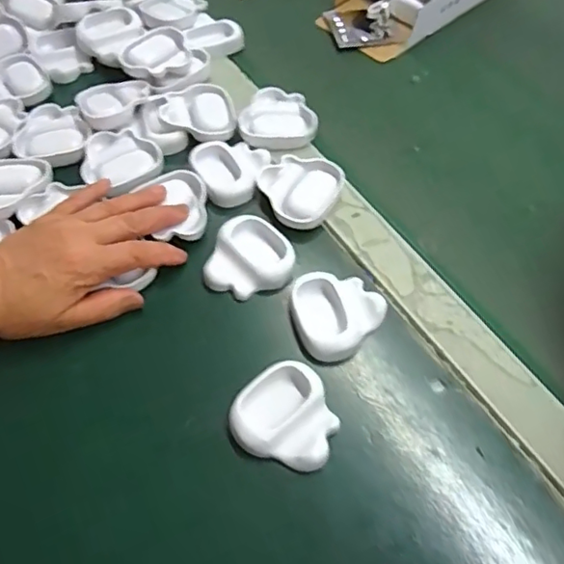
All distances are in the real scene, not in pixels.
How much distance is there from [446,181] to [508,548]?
0.271 m

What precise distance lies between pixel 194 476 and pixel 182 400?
4.8cm

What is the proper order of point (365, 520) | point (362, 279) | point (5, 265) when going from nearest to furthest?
point (365, 520), point (5, 265), point (362, 279)

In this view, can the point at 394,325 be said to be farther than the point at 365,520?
Yes

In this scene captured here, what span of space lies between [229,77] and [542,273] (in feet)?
1.048

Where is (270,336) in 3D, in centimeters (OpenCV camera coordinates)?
(-0.9, 3.7, 39.9)

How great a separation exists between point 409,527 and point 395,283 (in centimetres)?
16.3

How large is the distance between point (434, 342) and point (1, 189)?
1.132 feet

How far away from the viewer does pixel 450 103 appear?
511 millimetres

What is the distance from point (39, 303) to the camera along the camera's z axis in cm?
36.9

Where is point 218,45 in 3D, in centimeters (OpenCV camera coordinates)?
(-6.1, -22.6, 54.2)

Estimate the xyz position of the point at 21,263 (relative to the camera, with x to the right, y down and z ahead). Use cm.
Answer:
(-17.2, -1.3, 37.6)

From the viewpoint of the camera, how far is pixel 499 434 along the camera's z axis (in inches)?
14.15

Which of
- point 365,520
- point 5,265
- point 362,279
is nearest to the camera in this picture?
point 365,520

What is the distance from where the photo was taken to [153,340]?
15.65 inches

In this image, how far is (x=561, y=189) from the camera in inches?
17.93

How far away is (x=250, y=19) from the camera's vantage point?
0.587 metres

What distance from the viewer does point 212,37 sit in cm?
54.6

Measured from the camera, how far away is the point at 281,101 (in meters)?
0.501

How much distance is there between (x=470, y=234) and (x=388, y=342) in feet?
0.412

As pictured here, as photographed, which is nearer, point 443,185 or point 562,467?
point 562,467

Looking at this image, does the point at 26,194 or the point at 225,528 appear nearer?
the point at 225,528

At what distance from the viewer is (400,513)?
33.9 cm
